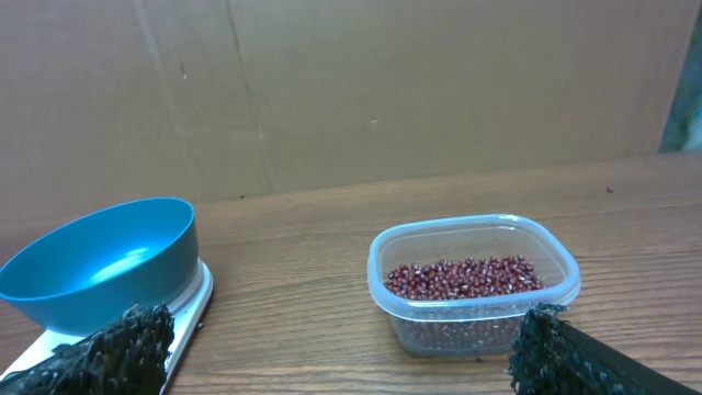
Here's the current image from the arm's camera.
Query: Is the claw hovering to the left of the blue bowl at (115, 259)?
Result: no
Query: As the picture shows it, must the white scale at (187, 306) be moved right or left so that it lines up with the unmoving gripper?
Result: right
